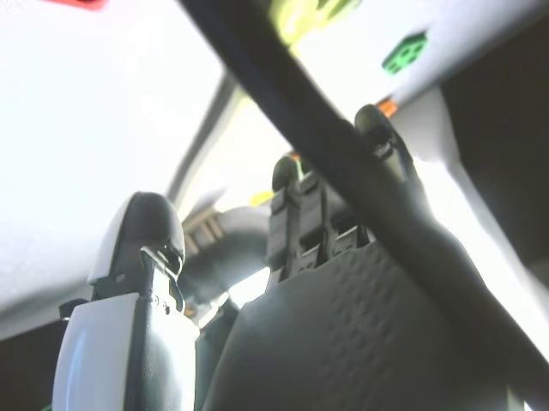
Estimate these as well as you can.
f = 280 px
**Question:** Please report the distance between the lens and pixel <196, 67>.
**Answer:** 17.4 cm

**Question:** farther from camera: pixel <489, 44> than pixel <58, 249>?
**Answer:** yes

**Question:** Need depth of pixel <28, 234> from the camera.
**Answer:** 25.5 cm

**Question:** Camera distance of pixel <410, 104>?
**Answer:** 51.3 cm

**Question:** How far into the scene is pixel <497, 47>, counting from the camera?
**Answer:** 46.6 cm

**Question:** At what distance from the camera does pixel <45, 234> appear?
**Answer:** 27.0 cm

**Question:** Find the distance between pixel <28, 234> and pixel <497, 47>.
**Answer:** 70.2 cm

